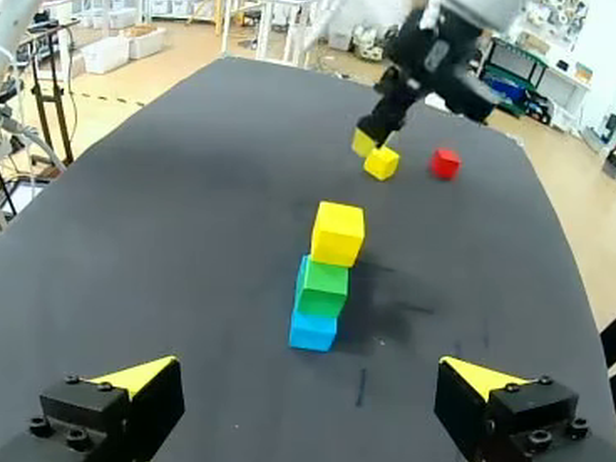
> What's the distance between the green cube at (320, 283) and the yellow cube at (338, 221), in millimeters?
Somewhere around 43 mm.
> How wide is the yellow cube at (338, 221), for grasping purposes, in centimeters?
Best guess: 3.1 cm.
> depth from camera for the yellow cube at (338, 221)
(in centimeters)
Estimated at 23.3 cm.
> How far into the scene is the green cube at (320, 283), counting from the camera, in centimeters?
I'd say 23.3 cm.
